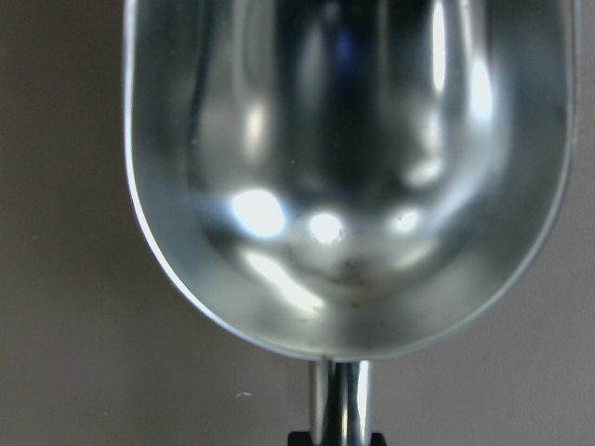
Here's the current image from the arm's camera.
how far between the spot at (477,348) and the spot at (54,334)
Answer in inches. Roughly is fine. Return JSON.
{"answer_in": 6}

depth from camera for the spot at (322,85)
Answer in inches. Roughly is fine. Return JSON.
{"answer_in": 5}

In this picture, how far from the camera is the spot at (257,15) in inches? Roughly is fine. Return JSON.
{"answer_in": 5}

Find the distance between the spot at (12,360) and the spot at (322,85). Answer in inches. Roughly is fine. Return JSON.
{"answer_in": 6}

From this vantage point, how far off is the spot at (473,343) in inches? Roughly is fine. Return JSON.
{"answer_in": 6}

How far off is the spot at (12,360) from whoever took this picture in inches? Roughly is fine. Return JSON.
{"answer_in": 7}

